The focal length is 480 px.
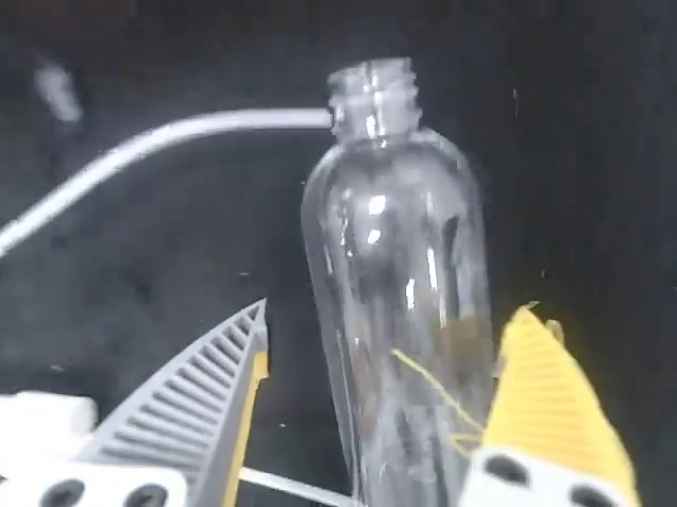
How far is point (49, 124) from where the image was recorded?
15.3cm

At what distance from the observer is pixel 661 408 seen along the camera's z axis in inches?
6.40

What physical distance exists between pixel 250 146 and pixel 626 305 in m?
0.14

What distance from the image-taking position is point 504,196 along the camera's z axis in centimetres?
15.7

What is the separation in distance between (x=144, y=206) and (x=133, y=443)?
9.1 cm

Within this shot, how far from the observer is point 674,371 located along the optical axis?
0.16 m

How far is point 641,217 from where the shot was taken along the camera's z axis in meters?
0.16

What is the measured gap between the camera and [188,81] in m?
0.15

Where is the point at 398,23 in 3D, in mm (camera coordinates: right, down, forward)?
(19, -73, 153)

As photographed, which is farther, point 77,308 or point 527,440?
point 77,308

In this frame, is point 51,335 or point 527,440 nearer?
point 527,440

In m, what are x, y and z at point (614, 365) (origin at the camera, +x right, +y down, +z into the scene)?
(0.093, 0.038, 0.162)

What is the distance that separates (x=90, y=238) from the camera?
16.0 centimetres

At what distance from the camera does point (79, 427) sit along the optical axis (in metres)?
0.16

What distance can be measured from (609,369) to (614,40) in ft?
0.35

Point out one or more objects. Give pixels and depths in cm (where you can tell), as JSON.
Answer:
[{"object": "thin white dip tube", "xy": [159, 136], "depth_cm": 15.3}, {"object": "clear bottle", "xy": [397, 286]}]

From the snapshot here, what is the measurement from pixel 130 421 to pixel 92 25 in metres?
0.13
